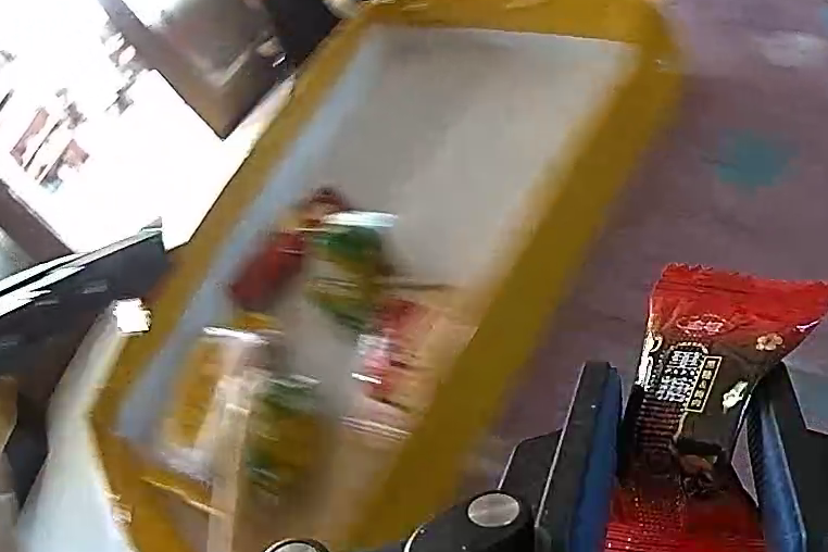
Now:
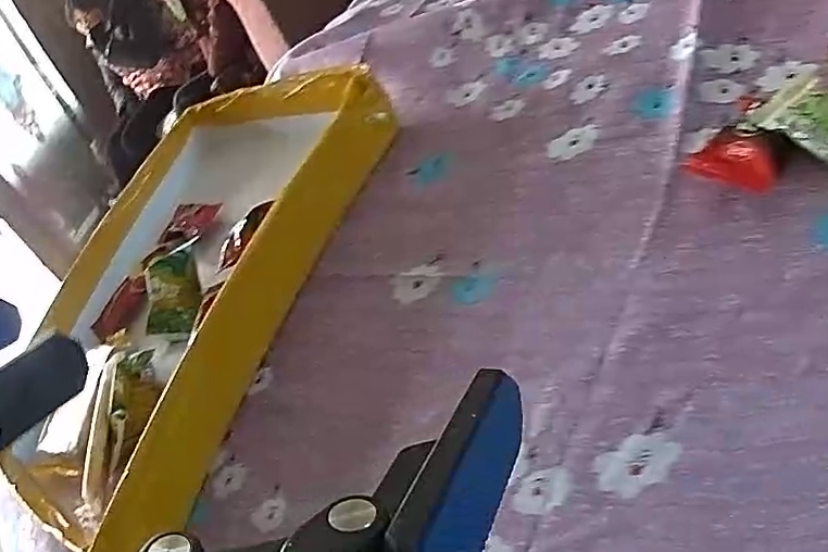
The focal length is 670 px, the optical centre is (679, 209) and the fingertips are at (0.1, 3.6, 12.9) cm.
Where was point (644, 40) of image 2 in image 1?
out of view
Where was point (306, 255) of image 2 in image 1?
[566, 272]
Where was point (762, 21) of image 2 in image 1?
out of view
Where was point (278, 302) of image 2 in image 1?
[523, 347]
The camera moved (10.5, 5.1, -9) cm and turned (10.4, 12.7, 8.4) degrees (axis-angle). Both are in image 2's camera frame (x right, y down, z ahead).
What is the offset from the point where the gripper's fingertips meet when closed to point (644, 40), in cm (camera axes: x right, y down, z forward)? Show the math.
In image 1: out of view, so can't triangulate
Depth ≈ 35.5 cm
Right of the camera ≈ -1.9 cm
Down from the camera ≈ -9.1 cm
From the fingertips = (right, down, depth) - fingertips = (-1.9, -9.1, 35.5) - (0.1, 3.6, 12.9) = (-2.0, -12.7, 22.6) cm
Is that point where the fingertips would close? no
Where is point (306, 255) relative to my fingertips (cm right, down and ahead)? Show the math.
In image 1: (566, 272)
Lens distortion: noticeable, but triangulation still works here
Without the rotation = (566, 272) rotated by (-10.4, -12.7, -8.4) degrees = (418, 436)
Shift in y = 436 - 255 = 181 px
Pixels from centre = 436 - 209 = 227 px
Depth = (focal length × move down - pixels from centre × move ahead) / shift = (670 × 5.1 - 227 × (-9)) / 181 = (3417 - (-2043)) / 181 = 5460 / 181 = 30.2 cm
Right of the camera ≈ -18.9 cm
Down from the camera ≈ 2.4 cm
From the fingertips = (right, down, depth) - fingertips = (-18.9, 2.4, 30.2) - (0.1, 3.6, 12.9) = (-19.0, -1.2, 17.3) cm
Is that point where the fingertips would close? no
